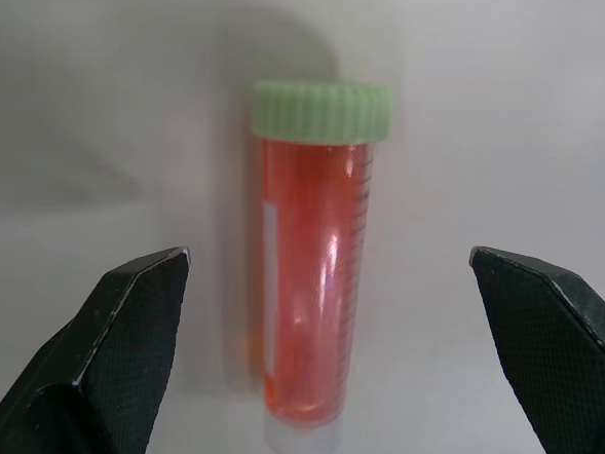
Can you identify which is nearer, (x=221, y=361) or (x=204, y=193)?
(x=204, y=193)

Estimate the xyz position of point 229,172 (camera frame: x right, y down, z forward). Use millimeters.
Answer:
(-21, -16, 116)

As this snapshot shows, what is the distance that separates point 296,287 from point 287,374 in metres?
0.033

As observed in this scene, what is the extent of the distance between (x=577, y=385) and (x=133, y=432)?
74 mm

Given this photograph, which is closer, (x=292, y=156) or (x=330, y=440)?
(x=292, y=156)

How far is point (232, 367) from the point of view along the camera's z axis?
0.140 m

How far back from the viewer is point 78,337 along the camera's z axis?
0.199 ft

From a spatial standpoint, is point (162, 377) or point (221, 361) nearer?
point (162, 377)

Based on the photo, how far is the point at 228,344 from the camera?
137mm

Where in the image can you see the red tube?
(314, 288)

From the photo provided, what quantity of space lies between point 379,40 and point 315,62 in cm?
1.9

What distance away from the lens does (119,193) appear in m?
0.111

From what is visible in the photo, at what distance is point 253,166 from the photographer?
117 millimetres

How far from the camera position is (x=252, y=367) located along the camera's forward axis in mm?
142

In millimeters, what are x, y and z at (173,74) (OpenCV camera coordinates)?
(-33, -39, 103)

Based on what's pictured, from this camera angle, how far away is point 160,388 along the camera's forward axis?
0.081m

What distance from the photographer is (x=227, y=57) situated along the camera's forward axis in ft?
0.343

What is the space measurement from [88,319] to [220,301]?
0.225ft
